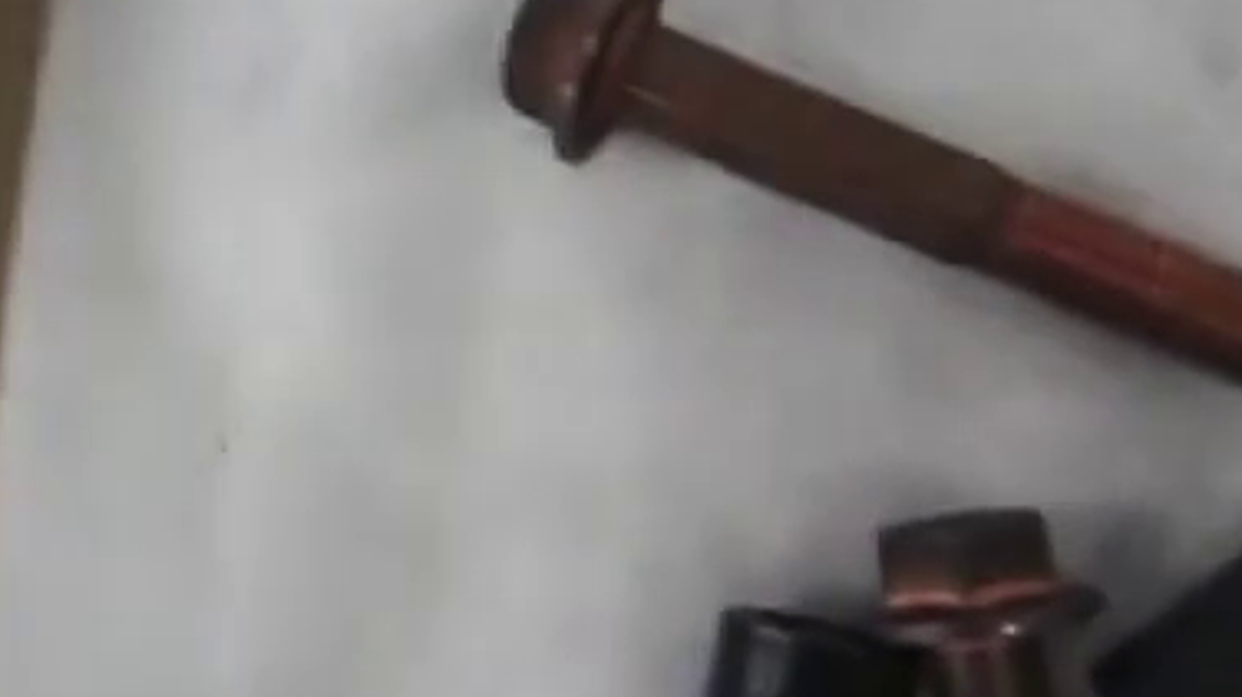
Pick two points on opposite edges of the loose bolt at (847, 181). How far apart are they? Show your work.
Real span ≈ 7.2 cm
Endpoints: (520, 11), (1241, 386)
Span in pixels = √((1241 - 520)² + (386 - 11)²) = 813 px
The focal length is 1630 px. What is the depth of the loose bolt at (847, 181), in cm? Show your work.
Depth = focal length × real span / span in pixels = 1630 × 7.2 / 813 = 14.4 cm
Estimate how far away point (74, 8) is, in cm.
18.4
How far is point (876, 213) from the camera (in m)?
0.15
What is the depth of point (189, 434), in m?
0.18
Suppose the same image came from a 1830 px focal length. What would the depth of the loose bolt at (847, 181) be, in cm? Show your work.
Depth = focal length × real span / span in pixels = 1830 × 7.2 / 813 = 16.2 cm
